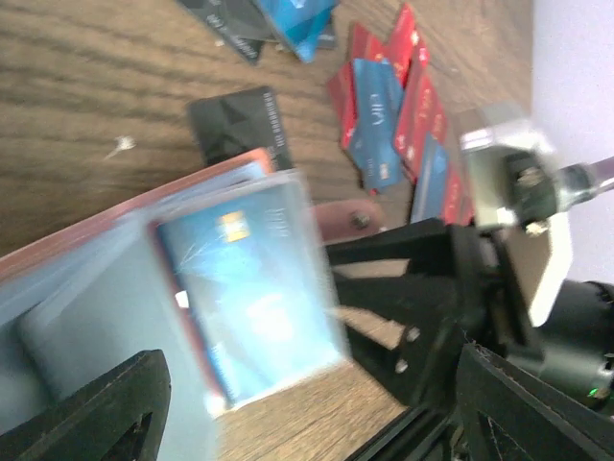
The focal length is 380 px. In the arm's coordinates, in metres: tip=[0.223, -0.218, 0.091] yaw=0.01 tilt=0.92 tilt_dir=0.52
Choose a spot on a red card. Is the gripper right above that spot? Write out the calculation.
Red card: pixel (404, 37)
Where the gripper would land: (174, 324)
Gap right in the picture: about 0.202 m
Gap up in the picture: about 0.182 m
Picture right, in the arm's axes = (cos(yaw), sin(yaw)) = (cos(0.01), sin(0.01)) = (1.000, 0.010)
Picture up, in the arm's axes = (-sin(yaw), cos(yaw)) = (-0.010, 1.000)
Move = gap right * picture right + gap up * picture up = 0.202 * (1.000, 0.010) + 0.182 * (-0.010, 1.000) = (0.200, 0.184) m
Goal = tip + move = (0.223, -0.218) + (0.200, 0.184) = (0.423, -0.034) m
Distance to move = sqrt(0.200^2 + 0.184^2) = 0.272 m
Lined up (within 0.02 m)? 0.272 >= 0.02, so no
